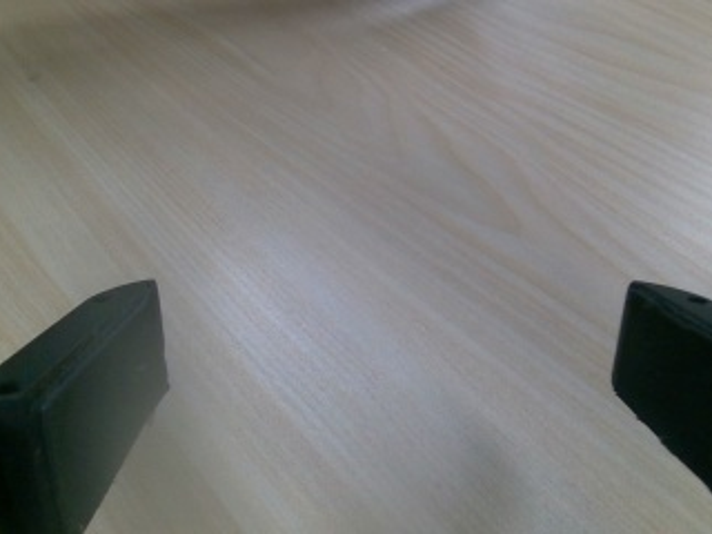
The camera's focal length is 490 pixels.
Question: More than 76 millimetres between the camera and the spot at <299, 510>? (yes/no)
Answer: yes

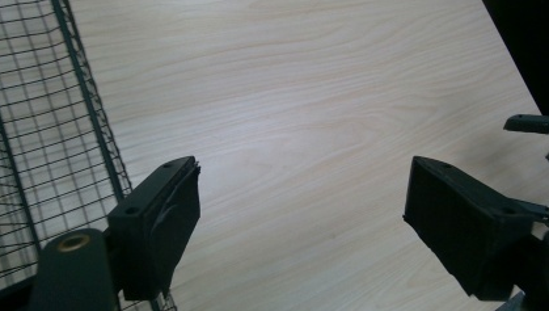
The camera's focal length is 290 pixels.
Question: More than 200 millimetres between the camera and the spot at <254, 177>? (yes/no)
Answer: yes

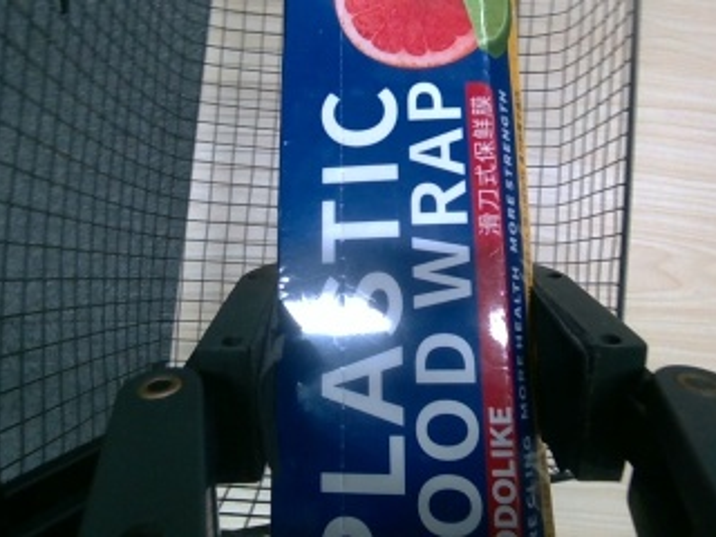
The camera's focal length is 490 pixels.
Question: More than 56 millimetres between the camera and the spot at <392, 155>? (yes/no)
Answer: yes

